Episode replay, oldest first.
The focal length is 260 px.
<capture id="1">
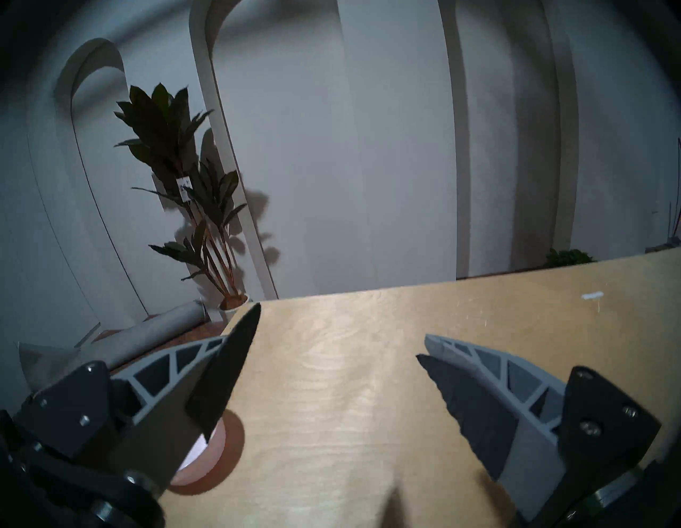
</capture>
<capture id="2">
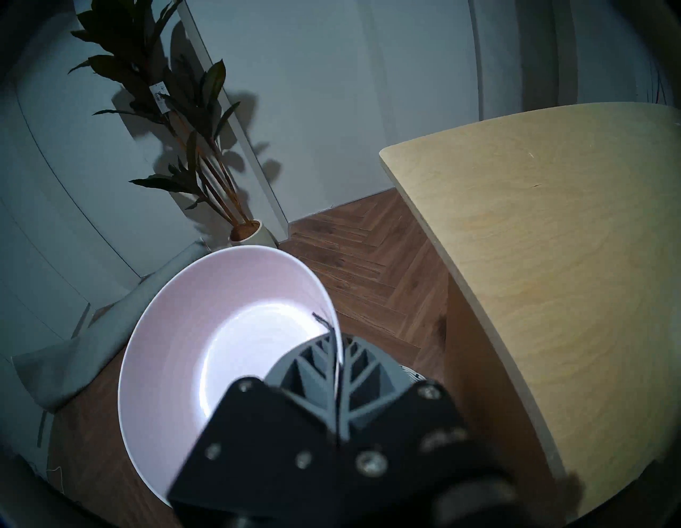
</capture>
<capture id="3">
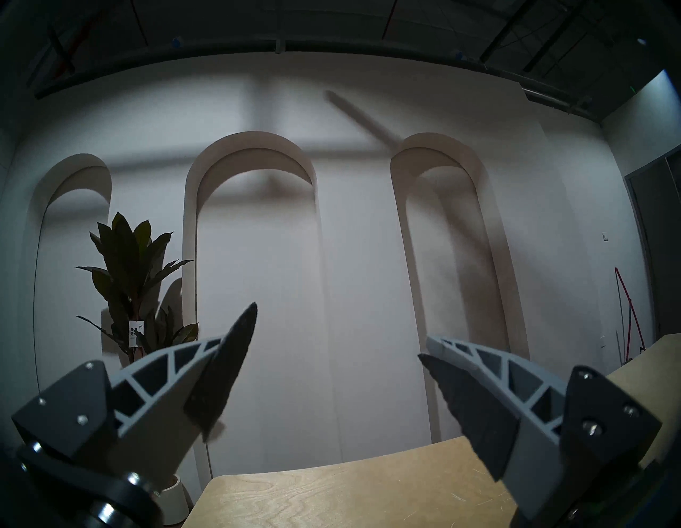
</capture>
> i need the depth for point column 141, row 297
The distance between the lens and point column 141, row 297 is 1.17 meters.
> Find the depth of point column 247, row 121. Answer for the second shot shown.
The scene depth at point column 247, row 121 is 1.37 meters.
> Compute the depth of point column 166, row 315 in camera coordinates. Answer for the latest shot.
By my estimate, point column 166, row 315 is 1.27 meters from the camera.
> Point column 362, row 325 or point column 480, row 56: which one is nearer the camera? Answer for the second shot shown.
Between point column 480, row 56 and point column 362, row 325, the nearer to the camera turns out to be point column 362, row 325.
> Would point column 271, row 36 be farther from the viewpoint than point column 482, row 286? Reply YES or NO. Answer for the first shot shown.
YES.
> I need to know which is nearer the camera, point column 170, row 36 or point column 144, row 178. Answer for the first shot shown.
The nearer to the camera, of point column 170, row 36 and point column 144, row 178, is point column 170, row 36.
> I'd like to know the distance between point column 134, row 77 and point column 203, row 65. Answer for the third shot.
The Euclidean distance from point column 134, row 77 to point column 203, row 65 measures 0.57 meters.
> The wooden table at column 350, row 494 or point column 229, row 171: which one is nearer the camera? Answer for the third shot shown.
For the wooden table at column 350, row 494 versus point column 229, row 171, closer to the camera is the wooden table at column 350, row 494.
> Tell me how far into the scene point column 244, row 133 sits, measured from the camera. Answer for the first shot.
The distance from the camera to point column 244, row 133 is 1.53 meters.
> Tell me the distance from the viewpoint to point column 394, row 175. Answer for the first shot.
The z-distance from the camera to point column 394, row 175 is 1.40 meters.
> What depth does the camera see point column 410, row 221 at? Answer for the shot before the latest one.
The scene depth at point column 410, row 221 is 1.43 meters.
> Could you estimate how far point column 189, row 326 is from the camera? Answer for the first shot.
From where the picture was taken, point column 189, row 326 is about 1.84 meters away.
